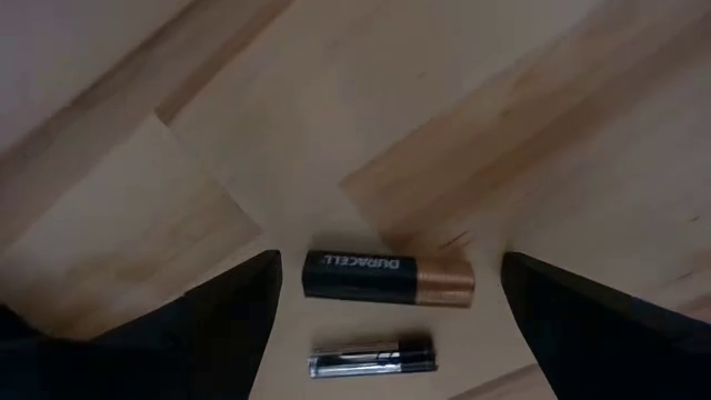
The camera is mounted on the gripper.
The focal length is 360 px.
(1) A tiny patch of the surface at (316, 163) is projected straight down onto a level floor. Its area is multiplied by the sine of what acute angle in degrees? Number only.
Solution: 90
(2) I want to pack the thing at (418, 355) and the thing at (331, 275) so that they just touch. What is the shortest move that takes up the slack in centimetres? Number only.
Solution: 2
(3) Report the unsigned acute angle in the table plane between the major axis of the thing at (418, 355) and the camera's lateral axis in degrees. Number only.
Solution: 12
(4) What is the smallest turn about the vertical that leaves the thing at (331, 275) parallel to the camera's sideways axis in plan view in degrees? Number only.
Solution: 4
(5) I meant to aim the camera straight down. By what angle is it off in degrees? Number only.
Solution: 23
